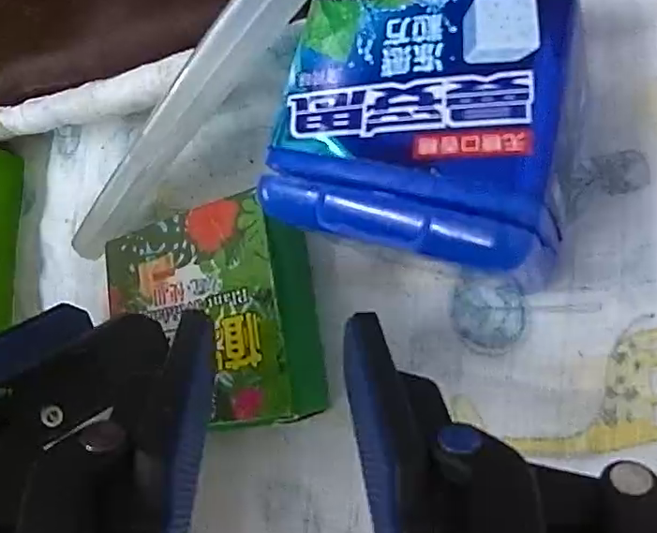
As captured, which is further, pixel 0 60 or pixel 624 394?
pixel 0 60

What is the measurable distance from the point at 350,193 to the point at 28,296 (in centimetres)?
16.6

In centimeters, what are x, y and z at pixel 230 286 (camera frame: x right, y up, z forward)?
(-2.6, -0.5, 15.1)

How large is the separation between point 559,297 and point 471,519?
0.246ft

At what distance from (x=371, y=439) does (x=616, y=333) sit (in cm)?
6.7

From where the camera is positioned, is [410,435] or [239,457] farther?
[239,457]

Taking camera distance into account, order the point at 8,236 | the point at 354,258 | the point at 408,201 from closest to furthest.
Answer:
the point at 408,201
the point at 354,258
the point at 8,236

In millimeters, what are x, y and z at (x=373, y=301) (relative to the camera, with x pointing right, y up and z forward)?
(12, -9, 151)

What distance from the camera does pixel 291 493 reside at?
0.152 meters

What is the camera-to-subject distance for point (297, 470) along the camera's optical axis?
15.2cm

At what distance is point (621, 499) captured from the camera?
0.231ft

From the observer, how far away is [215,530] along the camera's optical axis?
159 mm

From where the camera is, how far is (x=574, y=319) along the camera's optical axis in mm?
127

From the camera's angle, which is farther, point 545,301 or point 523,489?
point 545,301

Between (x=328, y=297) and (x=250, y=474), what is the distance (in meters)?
0.056

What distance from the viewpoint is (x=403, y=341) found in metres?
0.146

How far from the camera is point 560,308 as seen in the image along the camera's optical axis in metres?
0.129

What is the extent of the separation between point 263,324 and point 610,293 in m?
0.085

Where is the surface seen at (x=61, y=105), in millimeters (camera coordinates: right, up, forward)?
(-98, 58, 192)

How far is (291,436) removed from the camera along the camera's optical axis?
154 millimetres

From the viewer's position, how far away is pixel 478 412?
0.438 ft

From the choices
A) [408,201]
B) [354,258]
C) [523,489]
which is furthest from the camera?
[354,258]
